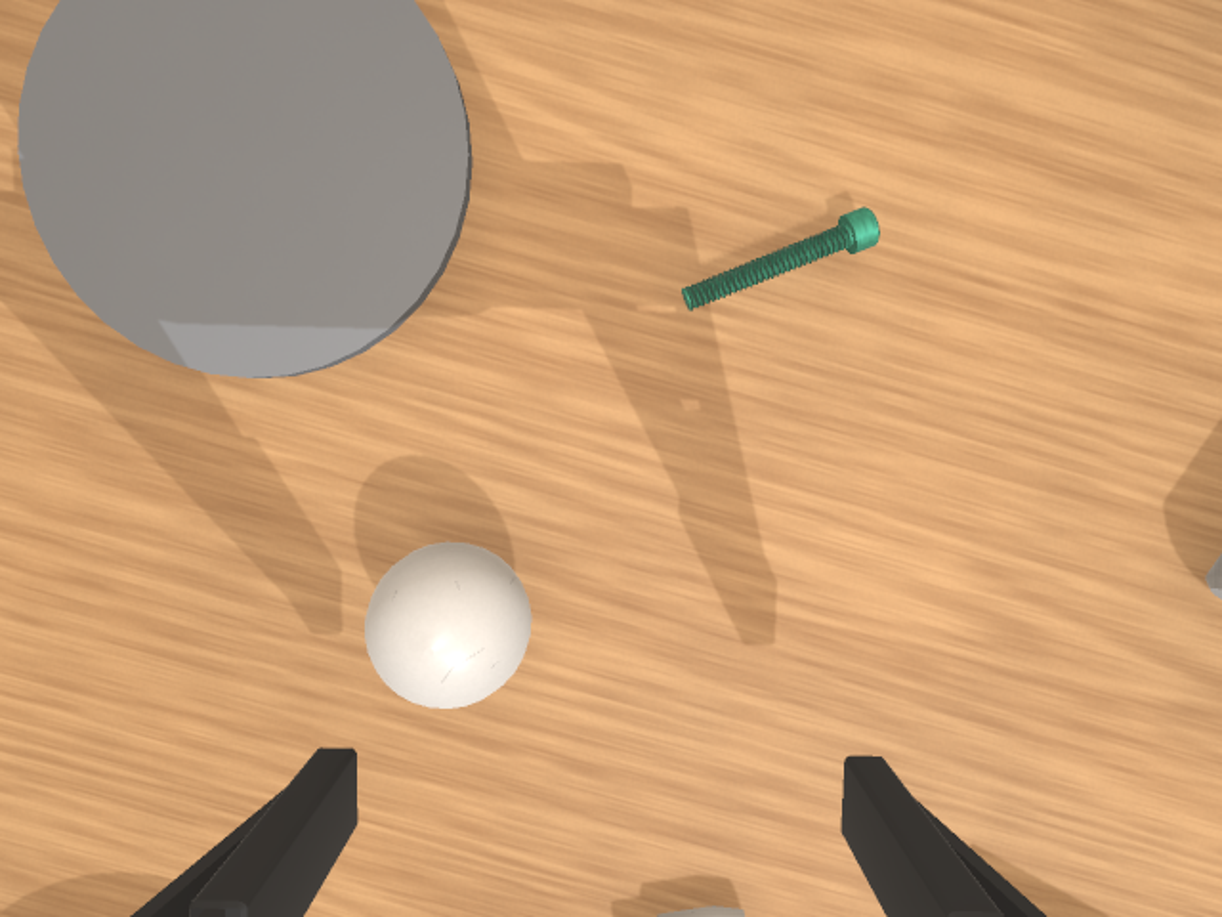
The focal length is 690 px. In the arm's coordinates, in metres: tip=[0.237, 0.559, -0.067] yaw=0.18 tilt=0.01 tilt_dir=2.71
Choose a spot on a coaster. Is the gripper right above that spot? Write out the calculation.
Coaster: pixel (245, 172)
Going straight down, the gripper lands at: (603, 709)
Gap right in the image ≈ -0.072 m
Gap up in the image ≈ 0.108 m
Image right, in the arm's axes = (cos(yaw), sin(yaw)) = (cos(0.18), sin(0.18)) = (0.984, 0.179)
Image up, in the arm's axes = (-sin(yaw), cos(yaw)) = (-0.179, 0.984)
Move = gap right * image right + gap up * image up = -0.072 * (0.984, 0.179) + 0.108 * (-0.179, 0.984) = (-0.090, 0.093) m
Goal = tip + move = (0.237, 0.559) + (-0.090, 0.093) = (0.147, 0.652) m
Distance to move = sqrt((-0.090)^2 + 0.093^2) = 0.129 m
Lined up (within 0.02 m)? 0.129 >= 0.02, so no
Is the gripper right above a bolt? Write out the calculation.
Bolt: pixel (787, 258)
Going straight down, the gripper lands at: (603, 709)
Gap right in the image ≈ 0.033 m
Gap up in the image ≈ 0.093 m
Image right, in the arm's axes = (cos(yaw), sin(yaw)) = (cos(0.18), sin(0.18)) = (0.984, 0.179)
Image up, in the arm's axes = (-sin(yaw), cos(yaw)) = (-0.179, 0.984)
Move = gap right * image right + gap up * image up = 0.033 * (0.984, 0.179) + 0.093 * (-0.179, 0.984) = (0.016, 0.097) m
Goal = tip + move = (0.237, 0.559) + (0.016, 0.097) = (0.253, 0.656) m
Distance to move = sqrt(0.016^2 + 0.097^2) = 0.098 m
Lined up (within 0.02 m)? 0.098 >= 0.02, so no
